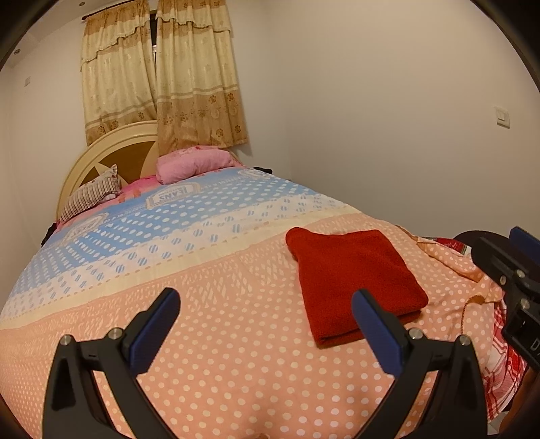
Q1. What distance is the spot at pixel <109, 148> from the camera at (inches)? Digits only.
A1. 52.2

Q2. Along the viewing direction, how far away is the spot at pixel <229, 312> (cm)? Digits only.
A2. 33.8

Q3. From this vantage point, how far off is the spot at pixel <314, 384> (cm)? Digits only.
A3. 20.8

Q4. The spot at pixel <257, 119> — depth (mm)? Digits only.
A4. 1899

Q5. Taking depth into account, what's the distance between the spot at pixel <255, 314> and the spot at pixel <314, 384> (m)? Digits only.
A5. 0.156

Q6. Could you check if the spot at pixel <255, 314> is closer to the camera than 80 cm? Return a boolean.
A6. True

